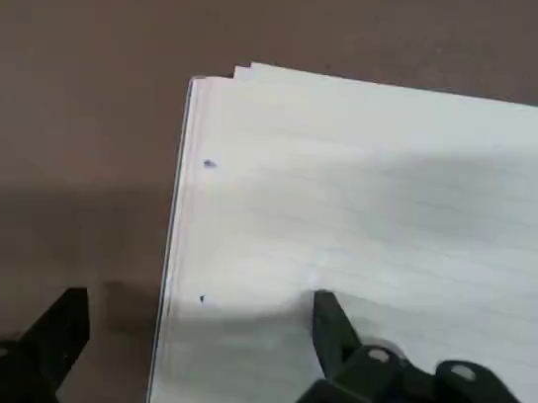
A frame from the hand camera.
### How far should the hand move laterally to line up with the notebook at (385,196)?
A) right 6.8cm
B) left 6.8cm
A

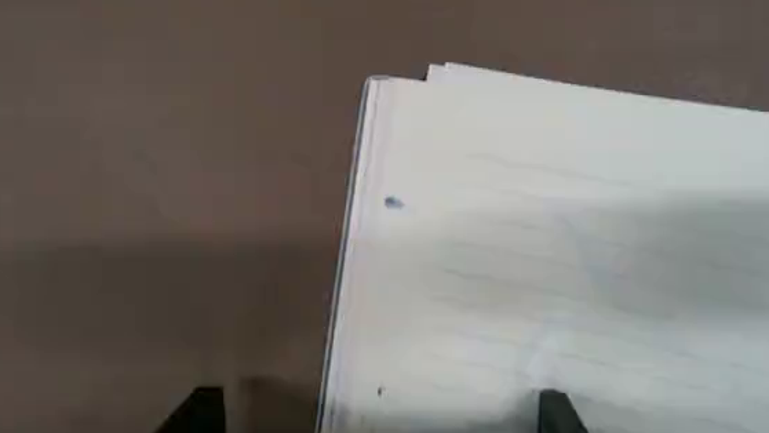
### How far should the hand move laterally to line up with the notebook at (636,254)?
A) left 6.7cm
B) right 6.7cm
B

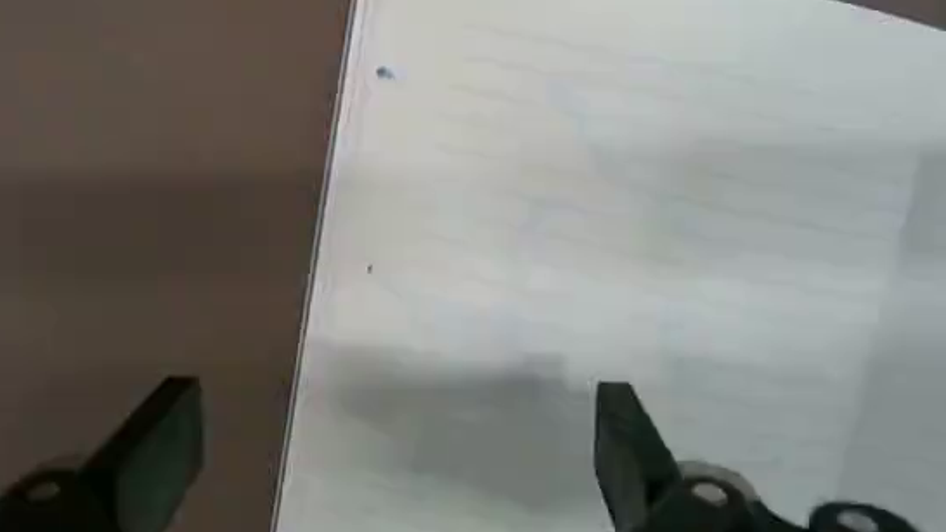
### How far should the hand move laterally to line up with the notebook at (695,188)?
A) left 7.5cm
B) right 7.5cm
B

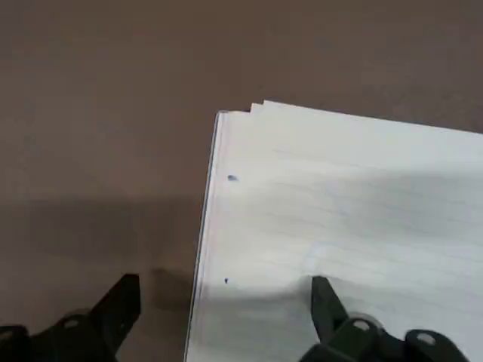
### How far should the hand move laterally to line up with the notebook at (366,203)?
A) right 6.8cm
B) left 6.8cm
A

